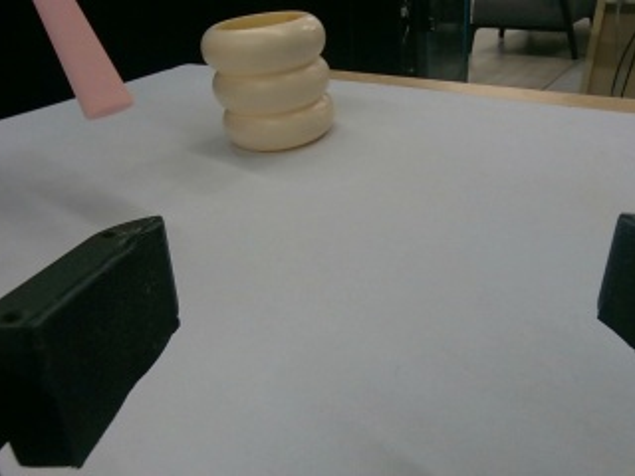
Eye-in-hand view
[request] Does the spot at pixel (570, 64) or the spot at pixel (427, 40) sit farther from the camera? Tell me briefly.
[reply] The spot at pixel (570, 64) is more distant.
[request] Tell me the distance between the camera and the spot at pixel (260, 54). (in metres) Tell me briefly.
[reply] Approximately 0.33 metres.
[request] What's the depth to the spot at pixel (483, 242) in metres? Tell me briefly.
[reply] It's 0.24 metres away.
